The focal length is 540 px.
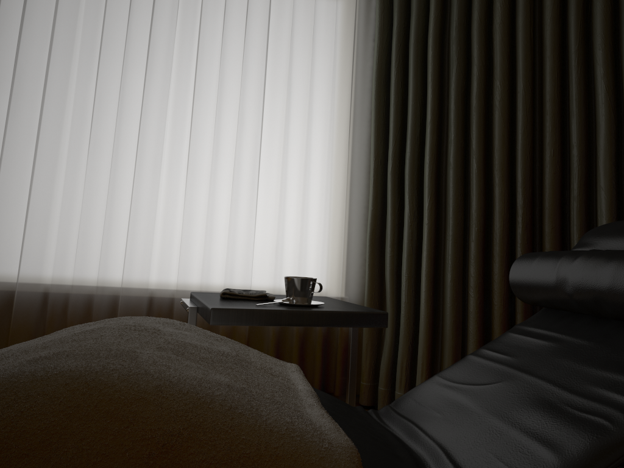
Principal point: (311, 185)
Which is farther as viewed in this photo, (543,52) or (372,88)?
(372,88)

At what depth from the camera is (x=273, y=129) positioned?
8.53ft

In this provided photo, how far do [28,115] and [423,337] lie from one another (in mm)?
1979

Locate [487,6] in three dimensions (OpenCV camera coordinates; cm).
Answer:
(76, -78, 234)

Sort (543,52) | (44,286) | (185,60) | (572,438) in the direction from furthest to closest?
1. (185,60)
2. (44,286)
3. (543,52)
4. (572,438)

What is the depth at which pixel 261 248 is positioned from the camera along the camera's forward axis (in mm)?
2531

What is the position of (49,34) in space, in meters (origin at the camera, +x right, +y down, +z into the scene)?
(-1.21, -0.70, 2.48)

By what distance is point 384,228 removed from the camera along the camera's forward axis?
8.27ft

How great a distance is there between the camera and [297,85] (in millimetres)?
2644

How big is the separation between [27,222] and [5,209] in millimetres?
116

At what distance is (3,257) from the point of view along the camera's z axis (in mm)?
2322

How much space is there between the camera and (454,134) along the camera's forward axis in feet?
7.53

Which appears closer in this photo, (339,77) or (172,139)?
(172,139)

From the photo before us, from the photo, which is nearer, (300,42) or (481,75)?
(481,75)

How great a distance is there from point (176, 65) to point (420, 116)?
1.17 metres

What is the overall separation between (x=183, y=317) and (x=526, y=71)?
5.91 ft

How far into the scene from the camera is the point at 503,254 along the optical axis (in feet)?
7.03

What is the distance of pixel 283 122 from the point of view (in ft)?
8.54

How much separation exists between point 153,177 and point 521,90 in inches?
64.3

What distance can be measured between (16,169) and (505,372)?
217 centimetres

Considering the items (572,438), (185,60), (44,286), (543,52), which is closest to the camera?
(572,438)

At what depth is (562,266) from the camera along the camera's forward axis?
1.14 metres

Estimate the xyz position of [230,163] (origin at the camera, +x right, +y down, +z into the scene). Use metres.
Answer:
(-0.39, -0.11, 2.55)
